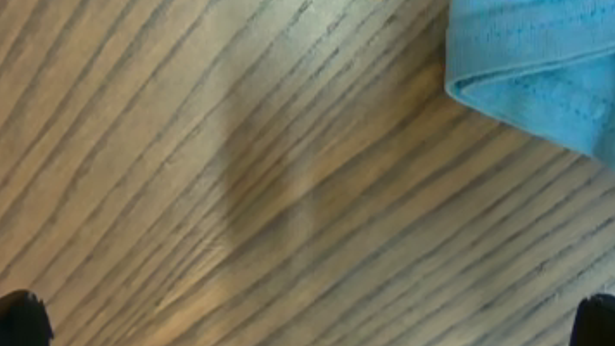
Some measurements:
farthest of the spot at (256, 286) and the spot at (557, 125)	the spot at (256, 286)
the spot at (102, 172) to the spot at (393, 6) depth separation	3.0 centimeters
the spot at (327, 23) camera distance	15.5 centimeters
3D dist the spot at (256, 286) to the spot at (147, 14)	9.0 centimeters
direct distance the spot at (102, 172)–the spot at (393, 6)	10.4 centimeters
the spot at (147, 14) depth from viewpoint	16.3 centimeters
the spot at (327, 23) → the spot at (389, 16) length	1.7 centimeters
